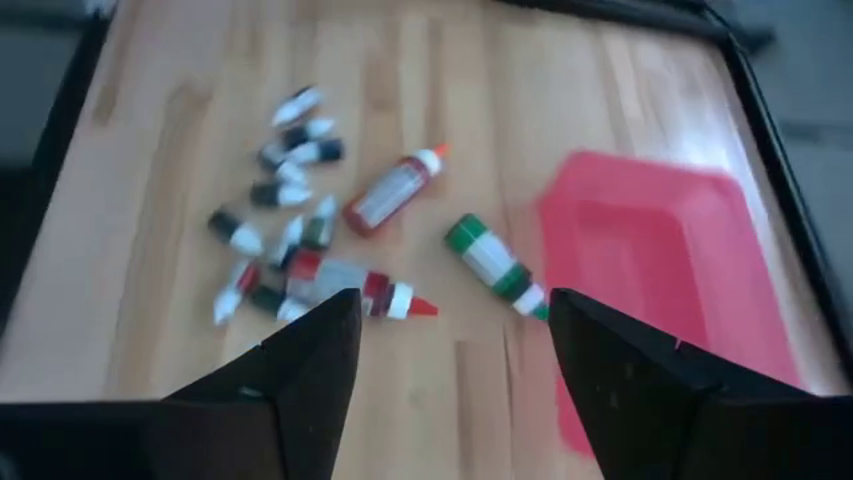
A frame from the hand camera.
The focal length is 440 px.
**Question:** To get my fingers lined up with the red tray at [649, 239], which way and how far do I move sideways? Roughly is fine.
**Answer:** 22 cm right

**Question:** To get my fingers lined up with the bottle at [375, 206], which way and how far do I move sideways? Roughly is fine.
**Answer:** 5 cm left

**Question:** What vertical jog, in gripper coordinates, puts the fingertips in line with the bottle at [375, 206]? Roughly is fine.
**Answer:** 4 cm down

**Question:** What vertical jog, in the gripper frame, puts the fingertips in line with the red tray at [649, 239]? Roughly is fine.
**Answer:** 10 cm down

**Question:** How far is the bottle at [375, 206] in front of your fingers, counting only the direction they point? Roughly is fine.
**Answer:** About 24 cm

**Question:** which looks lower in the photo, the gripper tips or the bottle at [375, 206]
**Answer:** The gripper tips

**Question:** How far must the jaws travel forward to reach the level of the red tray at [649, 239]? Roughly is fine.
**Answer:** About 32 cm

